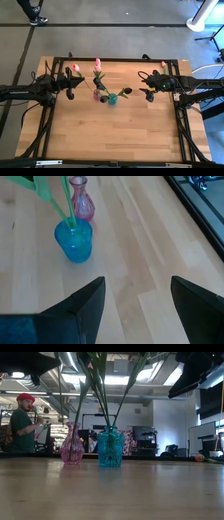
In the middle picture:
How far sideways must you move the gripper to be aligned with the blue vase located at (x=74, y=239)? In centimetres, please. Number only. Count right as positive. -9.8
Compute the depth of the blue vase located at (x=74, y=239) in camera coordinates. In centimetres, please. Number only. 27.3
